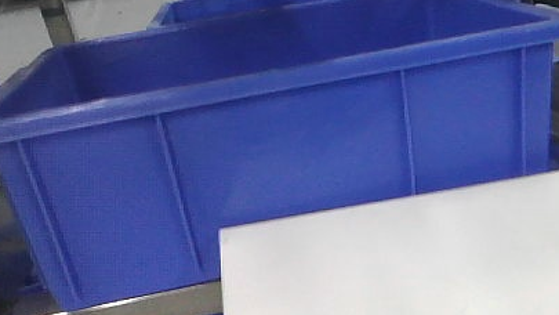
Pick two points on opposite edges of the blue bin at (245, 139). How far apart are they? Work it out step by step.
Real span ≈ 43.6 cm
Endpoints: (7, 190), (550, 75)
Span in pixels = √((550 − 7)² + (190 − 75)²) = 555 px
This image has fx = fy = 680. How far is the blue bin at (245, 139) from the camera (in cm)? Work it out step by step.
Distance from the camera = focal length × real span / span in pixels = 680 × 43.6 / 555 = 53.4 cm
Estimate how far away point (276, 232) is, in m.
0.54
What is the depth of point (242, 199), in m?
0.55
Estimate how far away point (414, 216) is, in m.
0.54
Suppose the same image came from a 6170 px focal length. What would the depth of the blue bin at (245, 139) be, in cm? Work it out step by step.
Distance from the camera = focal length × real span / span in pixels = 6170 × 43.6 / 555 = 484.7 cm
